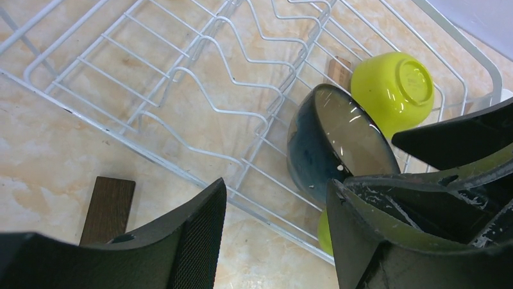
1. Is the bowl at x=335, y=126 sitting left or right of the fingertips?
right
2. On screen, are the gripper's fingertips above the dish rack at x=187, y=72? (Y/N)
N
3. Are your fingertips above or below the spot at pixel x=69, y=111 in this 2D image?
below
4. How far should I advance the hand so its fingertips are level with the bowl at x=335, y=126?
about 12.2 cm
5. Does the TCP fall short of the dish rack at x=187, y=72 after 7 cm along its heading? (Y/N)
Y
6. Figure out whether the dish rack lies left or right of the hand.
left
